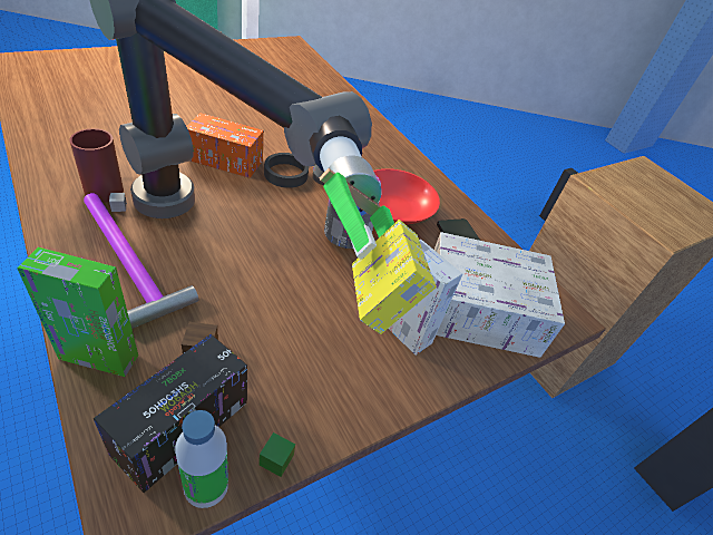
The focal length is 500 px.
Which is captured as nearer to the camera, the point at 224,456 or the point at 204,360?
the point at 224,456

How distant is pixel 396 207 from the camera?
1.026 m

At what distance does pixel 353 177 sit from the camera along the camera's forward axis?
0.550 metres

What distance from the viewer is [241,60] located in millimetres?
665

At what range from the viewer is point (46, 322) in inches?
24.38

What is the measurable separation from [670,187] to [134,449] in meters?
1.639

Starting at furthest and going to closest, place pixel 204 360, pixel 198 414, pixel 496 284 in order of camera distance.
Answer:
pixel 496 284
pixel 204 360
pixel 198 414

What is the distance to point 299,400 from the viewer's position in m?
0.692

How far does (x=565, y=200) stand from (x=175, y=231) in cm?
118.5

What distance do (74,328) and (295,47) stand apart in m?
1.170

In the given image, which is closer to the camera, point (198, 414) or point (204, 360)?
point (198, 414)

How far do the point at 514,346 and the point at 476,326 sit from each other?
0.077 metres

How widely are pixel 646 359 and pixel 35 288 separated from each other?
2161 millimetres

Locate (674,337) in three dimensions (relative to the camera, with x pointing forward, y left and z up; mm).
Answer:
(2156, -1367, -299)

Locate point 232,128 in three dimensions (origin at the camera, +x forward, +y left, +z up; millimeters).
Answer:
(1007, 249, 279)

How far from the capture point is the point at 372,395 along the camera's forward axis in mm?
717

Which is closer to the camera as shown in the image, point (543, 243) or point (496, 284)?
point (496, 284)

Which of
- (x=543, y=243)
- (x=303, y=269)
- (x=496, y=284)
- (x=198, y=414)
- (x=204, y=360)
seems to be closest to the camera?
(x=198, y=414)

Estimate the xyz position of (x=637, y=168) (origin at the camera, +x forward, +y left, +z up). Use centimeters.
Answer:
(160.1, -89.8, 31.5)

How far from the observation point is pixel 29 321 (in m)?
1.711

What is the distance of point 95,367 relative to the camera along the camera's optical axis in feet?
2.206

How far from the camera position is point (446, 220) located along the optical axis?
1.017m

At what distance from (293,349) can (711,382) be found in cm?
199.7
